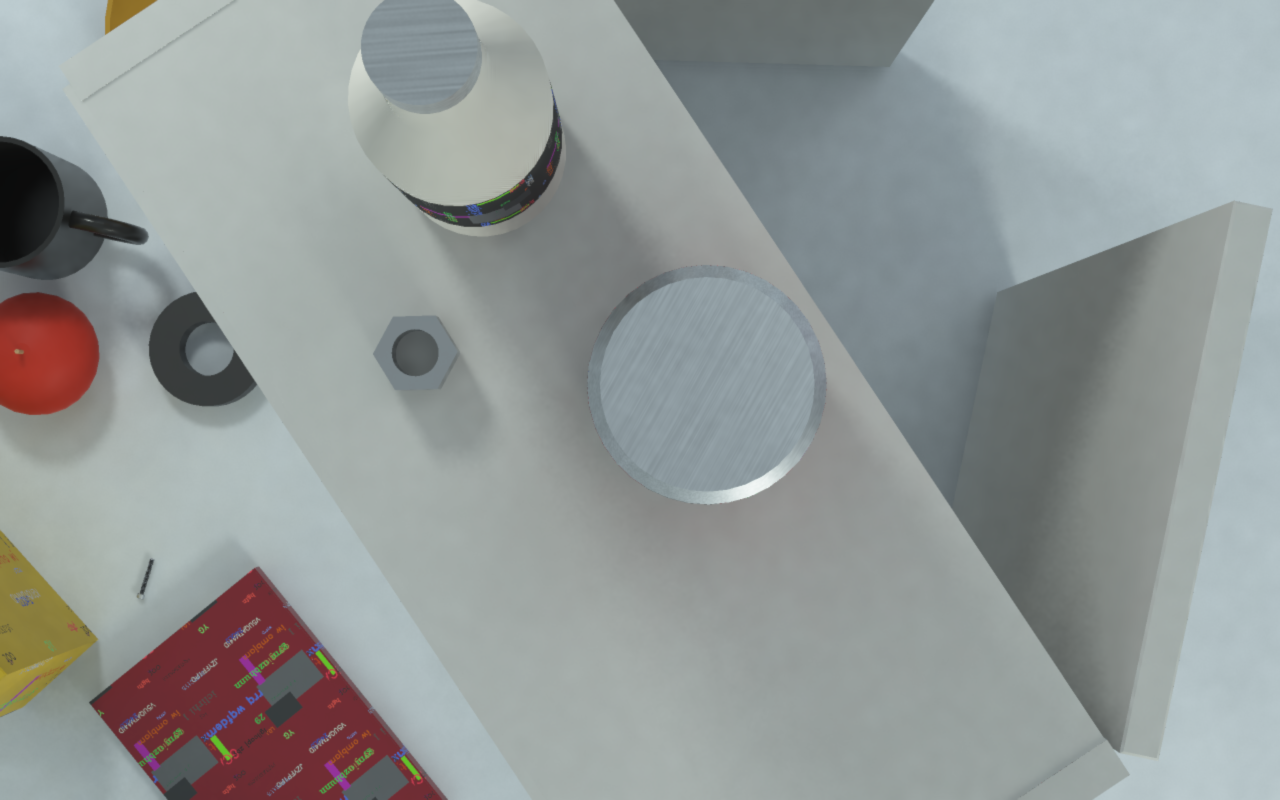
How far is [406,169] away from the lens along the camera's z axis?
27.03 inches

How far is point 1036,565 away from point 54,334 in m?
0.590

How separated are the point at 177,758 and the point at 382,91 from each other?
2.811ft

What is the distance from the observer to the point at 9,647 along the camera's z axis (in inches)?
48.86

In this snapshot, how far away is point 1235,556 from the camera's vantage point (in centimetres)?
140.3

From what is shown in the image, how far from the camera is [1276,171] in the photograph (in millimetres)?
1406

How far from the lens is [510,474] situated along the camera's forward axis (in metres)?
0.836

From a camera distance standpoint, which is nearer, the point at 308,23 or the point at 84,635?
the point at 308,23

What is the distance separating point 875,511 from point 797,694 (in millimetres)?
70

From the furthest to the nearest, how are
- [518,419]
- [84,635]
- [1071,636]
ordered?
[84,635] → [1071,636] → [518,419]

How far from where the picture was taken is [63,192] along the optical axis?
1302 millimetres

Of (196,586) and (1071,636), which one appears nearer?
(1071,636)

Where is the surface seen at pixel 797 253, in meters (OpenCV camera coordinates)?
(0.094, -0.087, 1.406)

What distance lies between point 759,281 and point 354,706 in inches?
28.39

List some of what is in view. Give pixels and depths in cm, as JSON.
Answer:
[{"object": "bottle", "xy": [458, 113], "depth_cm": 63.9}, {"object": "can", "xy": [706, 384], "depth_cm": 72.7}]

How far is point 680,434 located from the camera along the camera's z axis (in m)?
0.726

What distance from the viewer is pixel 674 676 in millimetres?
835

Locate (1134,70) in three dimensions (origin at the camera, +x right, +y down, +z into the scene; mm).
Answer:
(294, -196, 1407)
